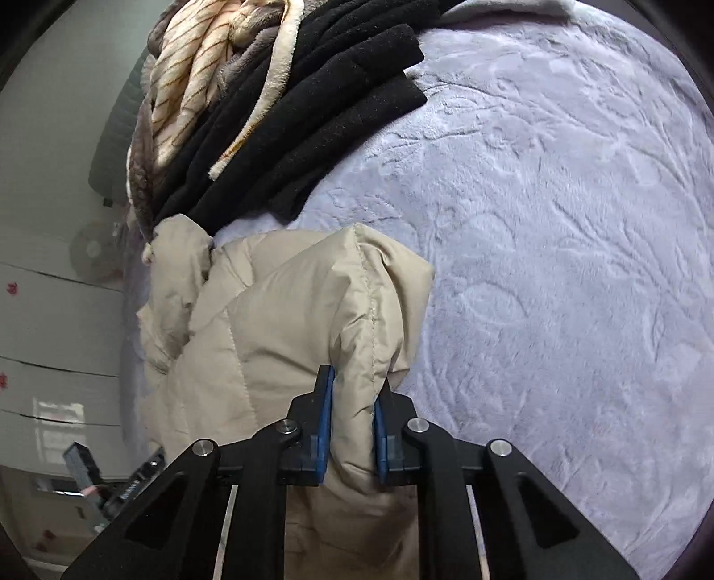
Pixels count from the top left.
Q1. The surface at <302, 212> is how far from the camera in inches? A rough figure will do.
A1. 8 inches

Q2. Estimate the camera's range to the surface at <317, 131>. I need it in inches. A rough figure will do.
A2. 7 inches

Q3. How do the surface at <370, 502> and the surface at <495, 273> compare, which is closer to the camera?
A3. the surface at <370, 502>

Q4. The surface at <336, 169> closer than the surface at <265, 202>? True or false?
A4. true

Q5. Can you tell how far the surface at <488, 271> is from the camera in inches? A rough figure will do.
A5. 4 inches

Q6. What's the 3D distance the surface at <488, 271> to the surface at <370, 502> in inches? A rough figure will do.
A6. 4 inches

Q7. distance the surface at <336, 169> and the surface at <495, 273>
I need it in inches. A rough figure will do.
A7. 5 inches

